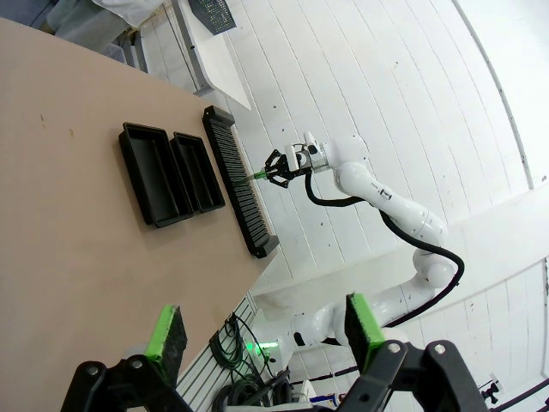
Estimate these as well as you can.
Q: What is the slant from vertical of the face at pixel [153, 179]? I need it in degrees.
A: 89°
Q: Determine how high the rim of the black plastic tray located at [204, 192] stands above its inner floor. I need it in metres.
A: 0.024 m
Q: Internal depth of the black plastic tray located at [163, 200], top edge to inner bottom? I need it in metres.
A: 0.026 m
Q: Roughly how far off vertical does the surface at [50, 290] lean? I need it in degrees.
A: 90°
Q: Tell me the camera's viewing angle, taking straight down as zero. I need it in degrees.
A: 76°
